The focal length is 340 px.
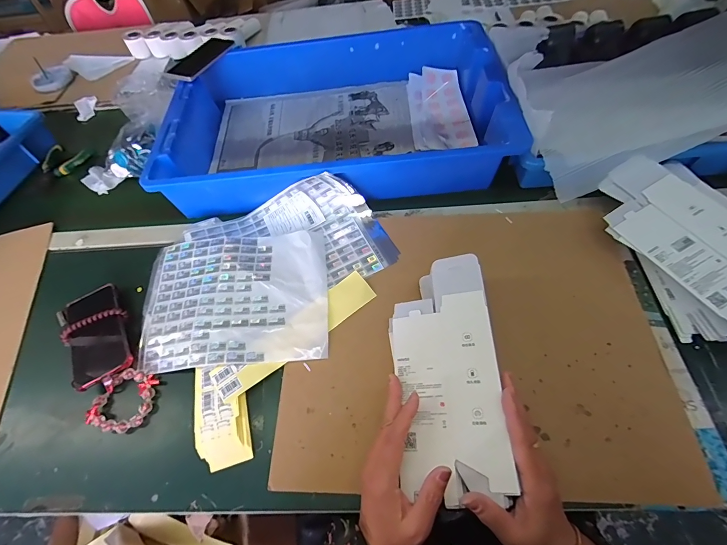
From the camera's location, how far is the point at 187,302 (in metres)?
0.54

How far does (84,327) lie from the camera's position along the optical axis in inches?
20.45

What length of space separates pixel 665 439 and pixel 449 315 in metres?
0.29

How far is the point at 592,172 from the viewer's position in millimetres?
544

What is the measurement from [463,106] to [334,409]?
0.66 metres

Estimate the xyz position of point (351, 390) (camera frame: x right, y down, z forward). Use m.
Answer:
(-0.017, 0.162, 0.467)

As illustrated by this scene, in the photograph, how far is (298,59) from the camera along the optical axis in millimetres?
794

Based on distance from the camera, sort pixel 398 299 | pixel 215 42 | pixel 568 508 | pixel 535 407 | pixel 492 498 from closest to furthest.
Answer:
pixel 492 498 → pixel 568 508 → pixel 535 407 → pixel 398 299 → pixel 215 42

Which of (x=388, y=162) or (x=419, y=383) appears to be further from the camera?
(x=388, y=162)

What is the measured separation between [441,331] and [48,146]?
0.97 metres

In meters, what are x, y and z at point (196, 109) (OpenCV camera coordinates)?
(-0.350, -0.343, 0.716)

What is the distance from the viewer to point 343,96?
81.2 cm

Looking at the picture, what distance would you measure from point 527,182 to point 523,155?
59 millimetres

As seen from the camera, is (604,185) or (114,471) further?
(604,185)

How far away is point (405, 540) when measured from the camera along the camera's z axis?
0.32m

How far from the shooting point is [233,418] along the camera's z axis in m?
0.45

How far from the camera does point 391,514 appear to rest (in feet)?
1.08

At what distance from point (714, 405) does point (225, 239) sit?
721 mm

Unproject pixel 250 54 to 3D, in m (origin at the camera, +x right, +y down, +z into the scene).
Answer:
(-0.256, -0.493, 0.770)

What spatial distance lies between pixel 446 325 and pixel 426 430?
0.12m

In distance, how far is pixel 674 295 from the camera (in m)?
0.47

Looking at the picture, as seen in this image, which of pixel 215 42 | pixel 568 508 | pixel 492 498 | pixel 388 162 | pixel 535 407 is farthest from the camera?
pixel 215 42
